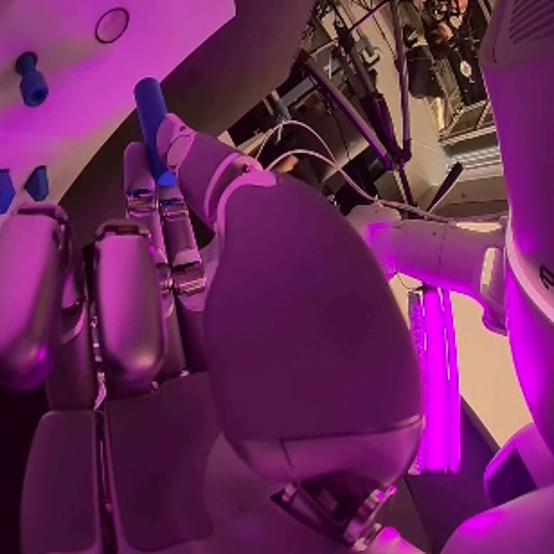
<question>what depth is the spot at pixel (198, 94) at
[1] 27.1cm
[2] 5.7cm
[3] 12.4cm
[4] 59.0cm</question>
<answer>[1] 27.1cm</answer>
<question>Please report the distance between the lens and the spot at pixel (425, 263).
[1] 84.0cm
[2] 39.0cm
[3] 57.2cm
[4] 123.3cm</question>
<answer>[2] 39.0cm</answer>
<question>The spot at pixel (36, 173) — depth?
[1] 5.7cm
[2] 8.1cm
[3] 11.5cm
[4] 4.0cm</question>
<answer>[3] 11.5cm</answer>
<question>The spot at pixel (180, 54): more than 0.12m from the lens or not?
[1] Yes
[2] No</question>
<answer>[1] Yes</answer>
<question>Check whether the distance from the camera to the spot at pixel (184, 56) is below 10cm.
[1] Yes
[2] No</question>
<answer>[2] No</answer>
